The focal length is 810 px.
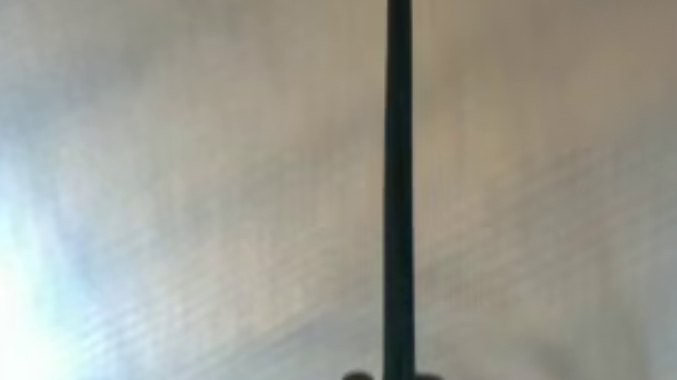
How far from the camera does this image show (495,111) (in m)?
0.269

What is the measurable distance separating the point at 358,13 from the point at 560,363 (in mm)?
138

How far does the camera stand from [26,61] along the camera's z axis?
0.281 meters

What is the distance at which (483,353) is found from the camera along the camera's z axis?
28.1 centimetres

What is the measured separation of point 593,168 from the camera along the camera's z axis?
0.268m

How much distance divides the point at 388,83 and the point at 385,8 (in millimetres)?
25

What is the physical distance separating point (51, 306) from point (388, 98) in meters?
0.137

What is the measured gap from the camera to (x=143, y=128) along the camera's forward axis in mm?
280

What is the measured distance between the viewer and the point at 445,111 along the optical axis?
0.886ft

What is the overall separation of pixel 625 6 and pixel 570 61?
26 millimetres

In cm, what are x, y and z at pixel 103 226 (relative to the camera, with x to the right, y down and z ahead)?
(-8.0, 1.2, 28.6)

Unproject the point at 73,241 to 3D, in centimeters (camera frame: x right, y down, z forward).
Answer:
(-9.0, 1.7, 28.8)

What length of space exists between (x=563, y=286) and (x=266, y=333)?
10.3 centimetres

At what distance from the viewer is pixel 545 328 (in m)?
0.278

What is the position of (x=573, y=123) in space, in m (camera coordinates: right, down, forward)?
(0.079, -0.022, 0.267)

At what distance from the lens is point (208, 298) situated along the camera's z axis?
11.28 inches

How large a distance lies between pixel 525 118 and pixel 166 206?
12.6 cm

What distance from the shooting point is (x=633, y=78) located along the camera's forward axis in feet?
0.863
